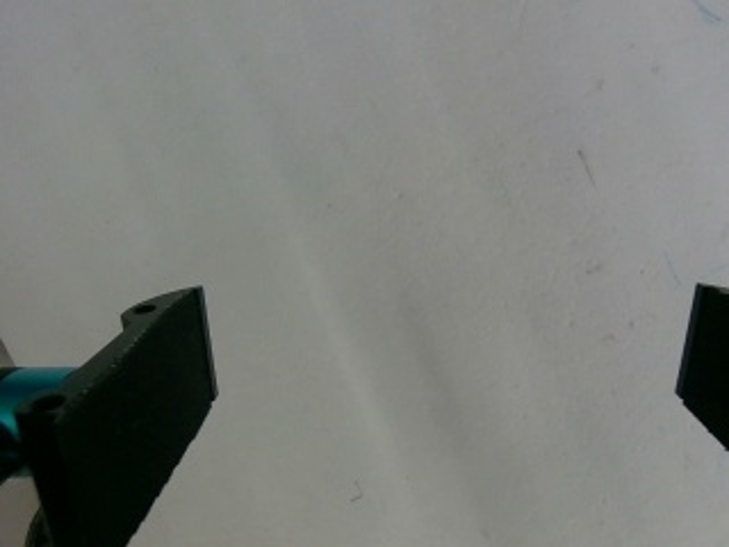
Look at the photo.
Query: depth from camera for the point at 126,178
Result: 0.199 m
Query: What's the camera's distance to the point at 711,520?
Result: 0.190 m
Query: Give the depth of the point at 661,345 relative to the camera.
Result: 0.188 m
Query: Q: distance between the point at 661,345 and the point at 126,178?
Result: 0.221 m
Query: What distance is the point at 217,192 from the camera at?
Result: 0.197 m
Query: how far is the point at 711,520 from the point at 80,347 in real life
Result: 0.262 m
